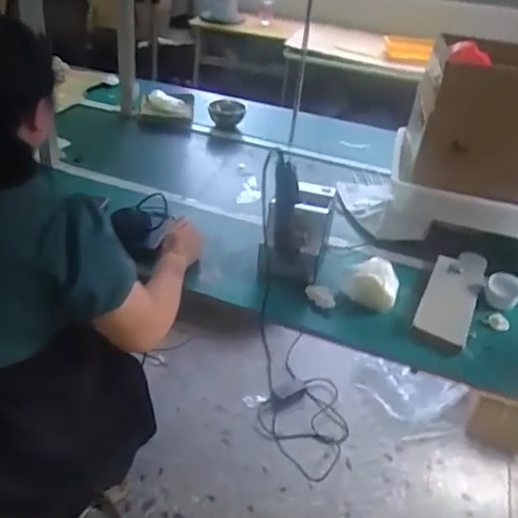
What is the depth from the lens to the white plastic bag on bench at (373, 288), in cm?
111.3
